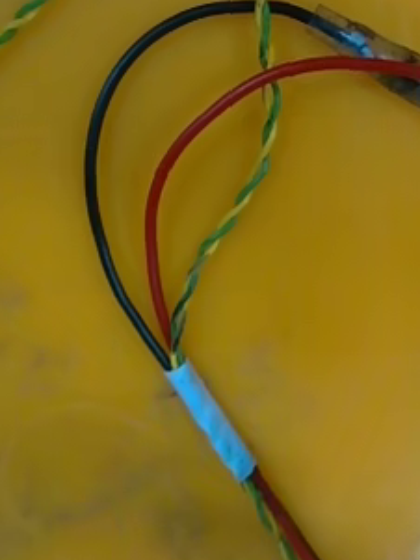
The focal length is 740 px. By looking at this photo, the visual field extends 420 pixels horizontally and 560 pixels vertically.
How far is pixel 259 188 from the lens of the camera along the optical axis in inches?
4.65

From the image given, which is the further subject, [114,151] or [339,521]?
[339,521]

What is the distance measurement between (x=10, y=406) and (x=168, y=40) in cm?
7.0

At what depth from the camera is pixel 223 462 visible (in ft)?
0.445

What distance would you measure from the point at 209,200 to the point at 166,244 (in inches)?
0.41

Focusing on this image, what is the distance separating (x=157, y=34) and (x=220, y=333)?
0.051 m

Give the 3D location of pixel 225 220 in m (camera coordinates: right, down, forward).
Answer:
(0.003, -0.010, 0.120)

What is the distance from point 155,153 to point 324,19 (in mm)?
33

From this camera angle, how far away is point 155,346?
0.127 metres

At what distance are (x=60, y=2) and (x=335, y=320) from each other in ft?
0.222

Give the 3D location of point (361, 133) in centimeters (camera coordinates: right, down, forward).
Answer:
(2.4, -2.3, 11.4)

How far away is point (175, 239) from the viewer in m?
0.122

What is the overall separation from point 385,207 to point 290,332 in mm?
27

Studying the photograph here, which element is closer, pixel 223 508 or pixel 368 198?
pixel 368 198

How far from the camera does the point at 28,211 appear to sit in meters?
0.122

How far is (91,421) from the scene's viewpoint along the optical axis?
0.441 feet

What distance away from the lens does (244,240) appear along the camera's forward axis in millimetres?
121

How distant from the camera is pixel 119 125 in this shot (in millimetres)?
116

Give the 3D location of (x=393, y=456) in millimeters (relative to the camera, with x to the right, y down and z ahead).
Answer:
(33, 32, 133)

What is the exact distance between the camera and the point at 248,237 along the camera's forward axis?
0.121 metres

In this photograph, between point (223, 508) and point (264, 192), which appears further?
point (223, 508)
